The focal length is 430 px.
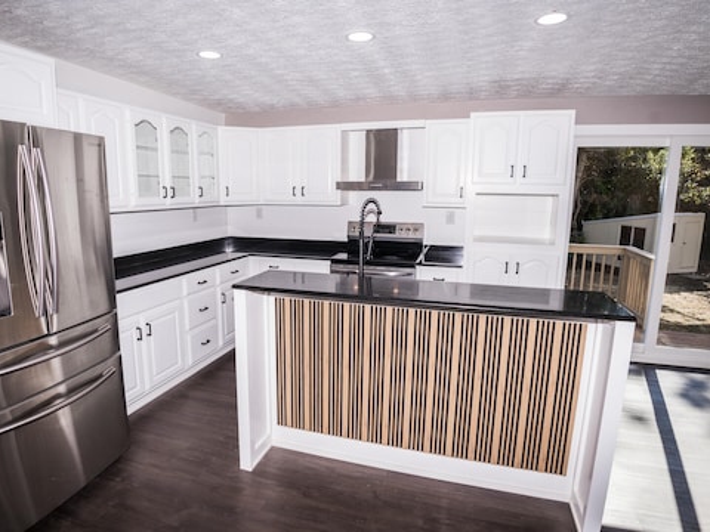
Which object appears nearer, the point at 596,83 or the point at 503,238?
the point at 596,83

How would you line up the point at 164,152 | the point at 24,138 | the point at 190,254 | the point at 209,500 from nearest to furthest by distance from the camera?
1. the point at 24,138
2. the point at 209,500
3. the point at 164,152
4. the point at 190,254

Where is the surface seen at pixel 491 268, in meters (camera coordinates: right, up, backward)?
(1.26, -0.02, -4.13)

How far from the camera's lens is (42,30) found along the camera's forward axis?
2.21 m

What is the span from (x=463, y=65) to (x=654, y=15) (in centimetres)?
106

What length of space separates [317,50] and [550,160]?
7.74ft

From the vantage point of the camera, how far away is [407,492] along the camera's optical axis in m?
2.39

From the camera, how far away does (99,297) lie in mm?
2276

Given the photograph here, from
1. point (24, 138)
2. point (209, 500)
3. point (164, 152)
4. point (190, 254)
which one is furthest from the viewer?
point (190, 254)

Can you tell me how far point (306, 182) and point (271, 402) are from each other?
257 cm

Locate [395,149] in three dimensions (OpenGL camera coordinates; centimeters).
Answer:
(39, 115, -432)

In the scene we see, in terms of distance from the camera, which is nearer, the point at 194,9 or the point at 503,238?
the point at 194,9

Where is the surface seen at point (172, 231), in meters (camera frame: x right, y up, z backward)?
(-1.84, 0.35, -4.18)

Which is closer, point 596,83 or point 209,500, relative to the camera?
point 209,500

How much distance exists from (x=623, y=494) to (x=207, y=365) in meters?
3.21

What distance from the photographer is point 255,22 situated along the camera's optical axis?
2138 mm

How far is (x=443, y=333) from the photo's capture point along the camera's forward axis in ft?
7.72

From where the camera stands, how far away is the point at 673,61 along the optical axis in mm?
2914

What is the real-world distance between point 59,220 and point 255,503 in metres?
1.75

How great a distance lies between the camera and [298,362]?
2595 millimetres

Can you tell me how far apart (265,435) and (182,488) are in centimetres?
55

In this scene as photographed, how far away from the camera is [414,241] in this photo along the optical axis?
4680mm

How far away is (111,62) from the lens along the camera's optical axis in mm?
2802
